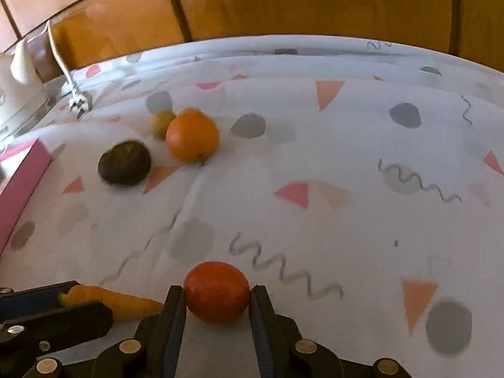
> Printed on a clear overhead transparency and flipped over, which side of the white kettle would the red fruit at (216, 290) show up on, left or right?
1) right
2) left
2
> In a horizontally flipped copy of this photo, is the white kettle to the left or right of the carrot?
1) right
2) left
1
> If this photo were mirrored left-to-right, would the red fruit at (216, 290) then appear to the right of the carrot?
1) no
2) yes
1
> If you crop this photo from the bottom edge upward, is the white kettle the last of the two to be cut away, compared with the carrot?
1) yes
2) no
1
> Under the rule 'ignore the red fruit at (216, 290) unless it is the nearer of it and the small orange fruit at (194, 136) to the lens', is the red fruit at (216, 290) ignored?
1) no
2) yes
1
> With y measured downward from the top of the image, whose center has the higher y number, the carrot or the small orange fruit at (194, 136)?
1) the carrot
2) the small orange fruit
1
